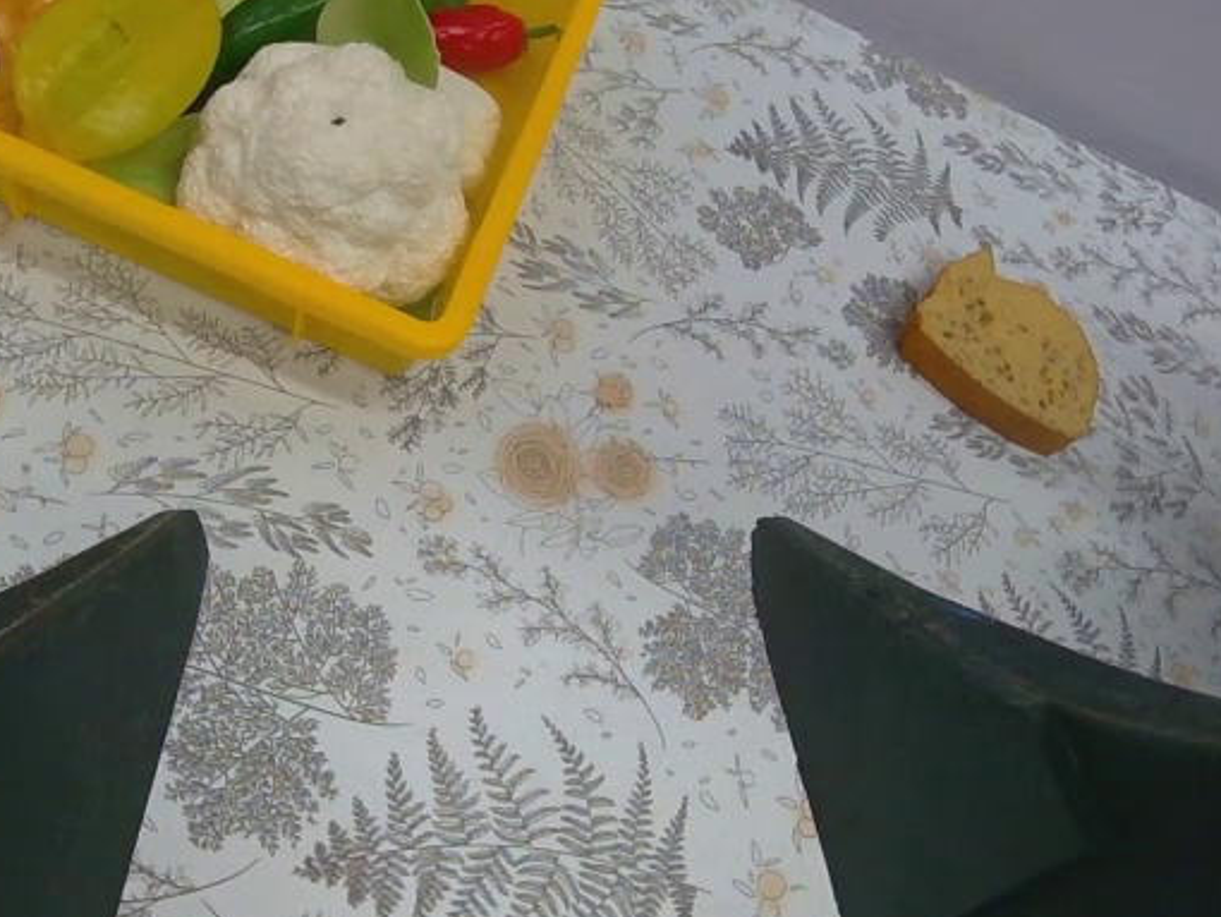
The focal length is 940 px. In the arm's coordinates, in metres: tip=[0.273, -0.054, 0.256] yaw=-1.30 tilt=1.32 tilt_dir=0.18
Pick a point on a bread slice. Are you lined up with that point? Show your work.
Bread slice: pixel (989, 338)
Going straight down, the gripper lands at: (284, 719)
Offset right in the image: about 0.344 m
Offset up in the image: about 0.201 m
Image right, in the arm's axes = (cos(yaw), sin(yaw)) = (cos(-1.30), sin(-1.30)) = (0.267, -0.964)
Image up, in the arm's axes = (-sin(yaw), cos(yaw)) = (0.964, 0.267)
Move = offset right * image right + offset up * image up = 0.344 * (0.267, -0.964) + 0.201 * (0.964, 0.267) = (0.286, -0.278) m
Target = tip + move = (0.273, -0.054) + (0.286, -0.278) = (0.559, -0.332) m
Distance to move = sqrt(0.286^2 + (-0.278)^2) = 0.399 m
Lined up (within 0.02 m)? 0.399 >= 0.02, so no
